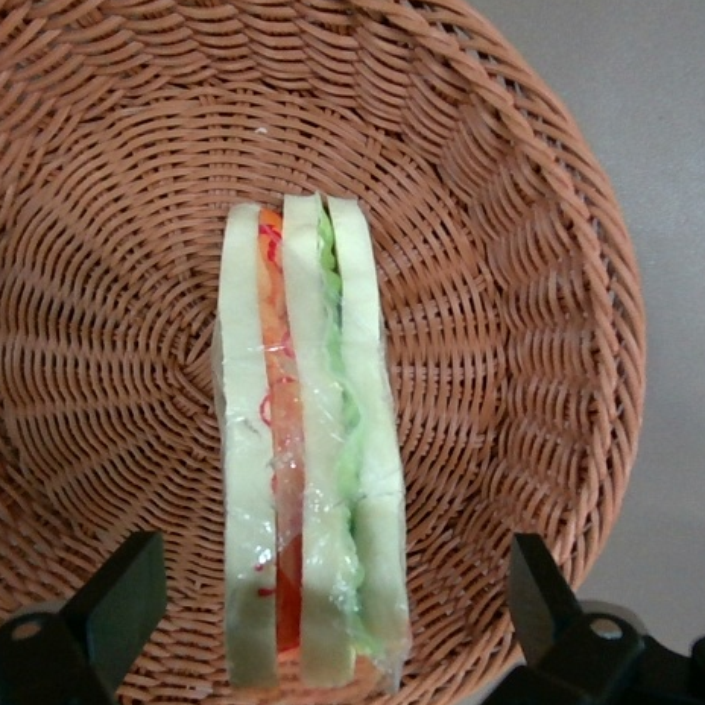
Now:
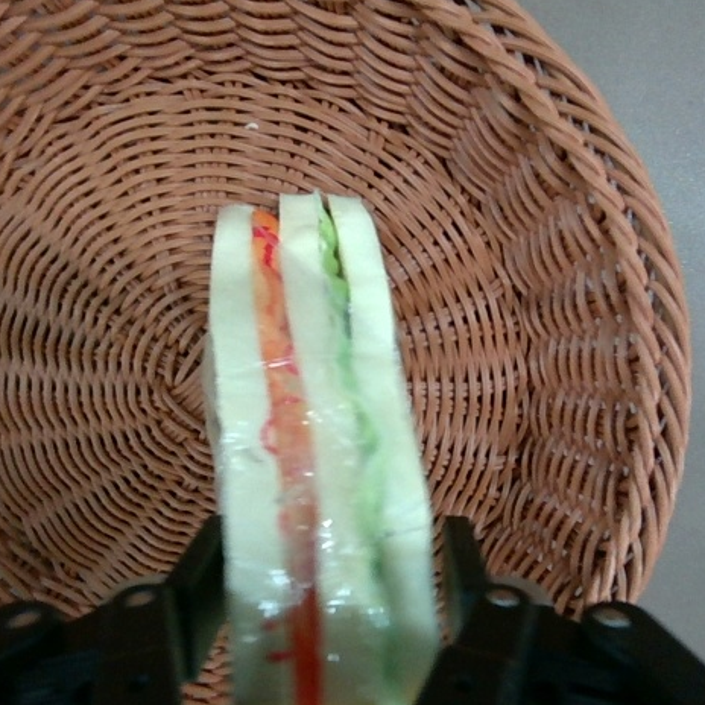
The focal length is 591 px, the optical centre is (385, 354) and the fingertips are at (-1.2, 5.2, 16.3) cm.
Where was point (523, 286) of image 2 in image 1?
[503, 282]
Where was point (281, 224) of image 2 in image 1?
[285, 222]
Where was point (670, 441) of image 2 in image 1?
[626, 424]
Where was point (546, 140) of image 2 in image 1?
[522, 154]
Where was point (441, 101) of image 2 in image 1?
[432, 114]
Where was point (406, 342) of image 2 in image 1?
[396, 330]
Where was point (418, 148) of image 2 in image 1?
[411, 154]
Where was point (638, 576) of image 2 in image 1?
[595, 542]
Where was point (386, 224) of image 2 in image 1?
[381, 222]
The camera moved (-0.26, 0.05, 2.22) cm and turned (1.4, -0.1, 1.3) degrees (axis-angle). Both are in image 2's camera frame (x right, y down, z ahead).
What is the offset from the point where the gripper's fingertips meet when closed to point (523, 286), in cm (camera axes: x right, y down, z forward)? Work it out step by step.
In image 1: (503, 282)
Lens distortion: small
Without the rotation = (503, 282) rotated by (-1.4, 0.1, -1.3) degrees = (502, 294)
Shift in x = 502 - 523 = -21 px
Pixels from centre = 502 - 385 = 117 px
Depth = (focal length * move right - pixels from centre * move ahead) / shift = (591 * (-0.26) - 117 * 2.22) / (-21) = (-153.66 - 259.74) / (-21) = -413.4 / (-21) = 19.7 cm
Right of the camera = (x - centre x) * depth / focal length = (523 - 385) * 19.7 / 591 = 4.6 cm
Down from the camera = (y - centre y) * depth / focal length = (286 - 354) * 19.7 / 591 = -2.3 cm
From the fingertips = (right, down, depth) - fingertips = (4.6, -2.3, 19.7) - (-1.2, 5.2, 16.3) = (5.8, -7.5, 3.4) cm
Would closing now pinch that exact spot? no
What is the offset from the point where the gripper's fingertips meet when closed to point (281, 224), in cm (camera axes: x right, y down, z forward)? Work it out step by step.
In image 1: (285, 222)
Lens distortion: small, but there's too little parallax to triangulate reliably
Depth by eye ≈ 17.4 cm
Right of the camera = (x - centre x) * depth / focal length = (281 - 385) * 17.4 / 591 = -3.1 cm
Down from the camera = (y - centre y) * depth / focal length = (224 - 354) * 17.4 / 591 = -3.8 cm
From the fingertips = (right, down, depth) - fingertips = (-3.1, -3.8, 17.4) - (-1.2, 5.2, 16.3) = (-1.9, -9.0, 1.1) cm
Would closing now pinch that exact spot? no
